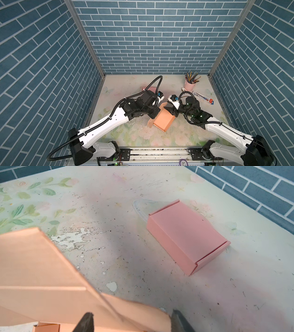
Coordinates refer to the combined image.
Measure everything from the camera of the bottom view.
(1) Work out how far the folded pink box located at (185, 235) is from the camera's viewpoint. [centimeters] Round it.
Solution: approx. 34 centimeters
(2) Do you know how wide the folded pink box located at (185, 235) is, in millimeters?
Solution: approx. 155 millimeters
